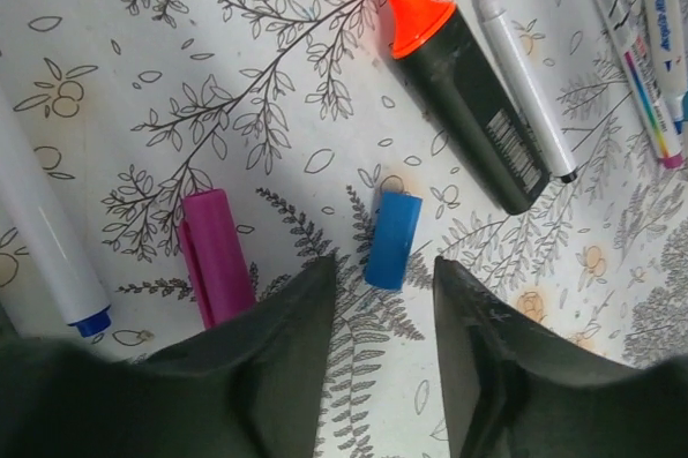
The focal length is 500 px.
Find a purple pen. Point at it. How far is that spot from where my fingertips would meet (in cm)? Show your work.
Where the fingertips would meet: at (379, 270), depth ≈ 14.9 cm
Purple pen: at (209, 237), depth ≈ 12.6 cm
Ahead = object depth - fingertip depth = 12.6 - 14.9 = -2.3 cm
Right of the fingertips ≈ -4.3 cm
Down from the fingertips ≈ -1.1 cm
Distance = sqrt(ahead^2 + right^2 + down^2) = sqrt((-2.3)^2 + (-4.3)^2 + (-1.1)^2) = 5.0 cm
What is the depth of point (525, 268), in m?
0.198
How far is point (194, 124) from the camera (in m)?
0.130
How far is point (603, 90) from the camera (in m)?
0.213
